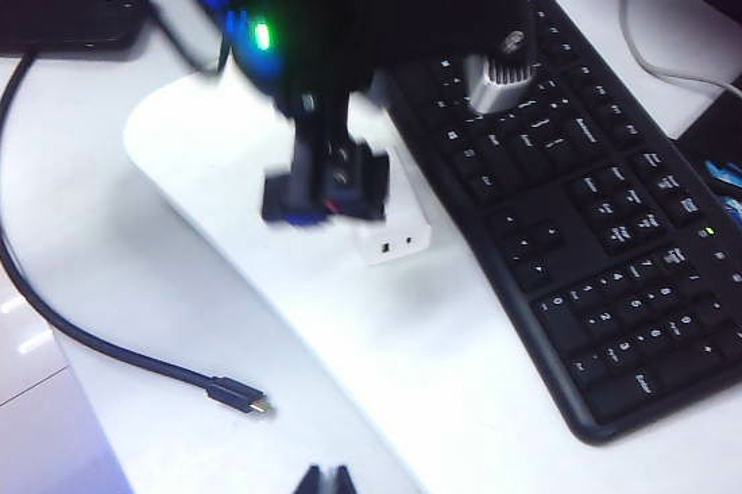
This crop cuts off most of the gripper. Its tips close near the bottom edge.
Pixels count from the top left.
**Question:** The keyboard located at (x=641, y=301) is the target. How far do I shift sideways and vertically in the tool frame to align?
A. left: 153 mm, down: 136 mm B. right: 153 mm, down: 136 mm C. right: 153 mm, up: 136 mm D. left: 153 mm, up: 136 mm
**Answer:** B. right: 153 mm, down: 136 mm

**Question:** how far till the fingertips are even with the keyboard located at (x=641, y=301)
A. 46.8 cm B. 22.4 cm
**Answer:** B. 22.4 cm

